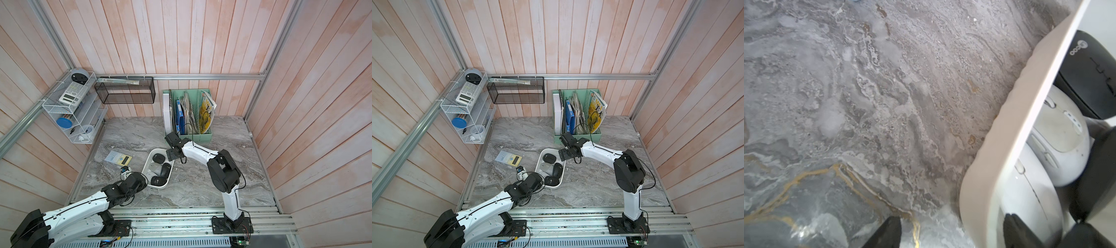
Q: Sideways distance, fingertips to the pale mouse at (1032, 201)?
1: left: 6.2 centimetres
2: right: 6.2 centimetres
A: 2
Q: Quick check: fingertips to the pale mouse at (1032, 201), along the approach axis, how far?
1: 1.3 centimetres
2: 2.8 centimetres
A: 2
